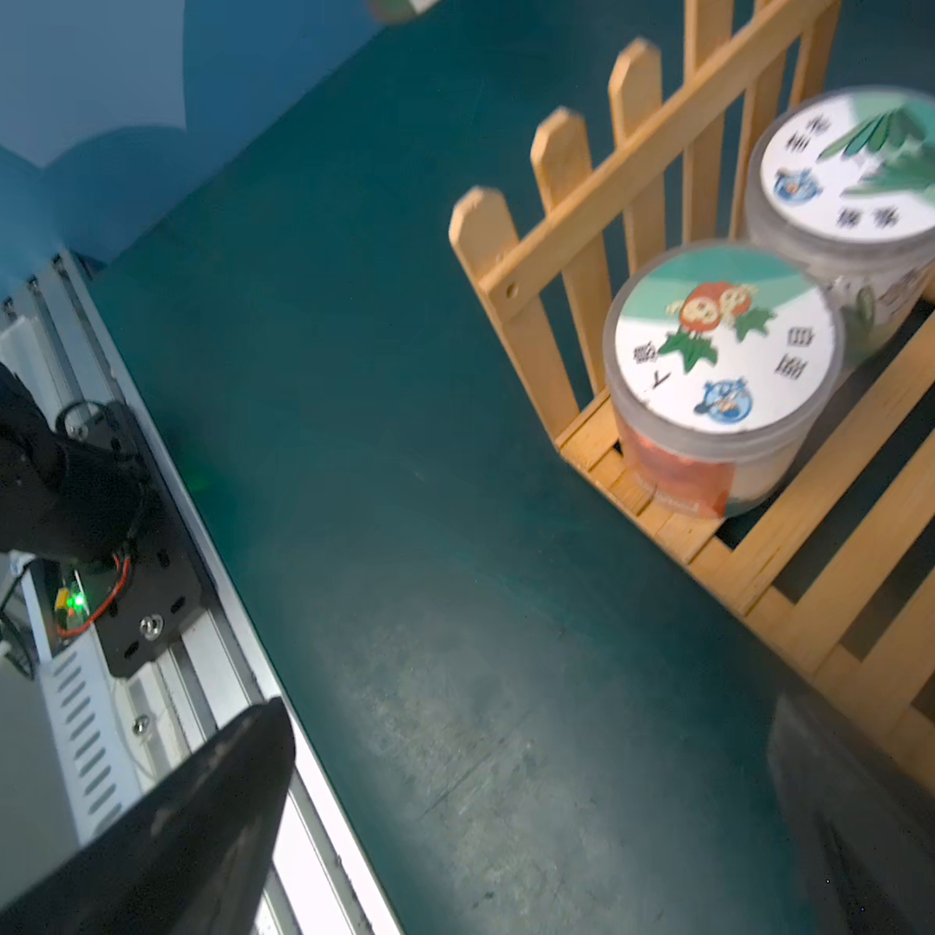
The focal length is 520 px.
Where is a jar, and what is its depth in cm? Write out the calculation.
Location: (724, 336)
Edges: (608, 314), (807, 431)
Size in the image = √((807 − 608)² + (431 − 314)²) = 231 px
Real size ≈ 8.4 cm
Depth = focal length × real size / size in the image = 520 × 8.4 / 231 = 18.9 cm
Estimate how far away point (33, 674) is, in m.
0.337
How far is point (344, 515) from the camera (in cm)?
32.9
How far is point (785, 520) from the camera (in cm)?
25.1
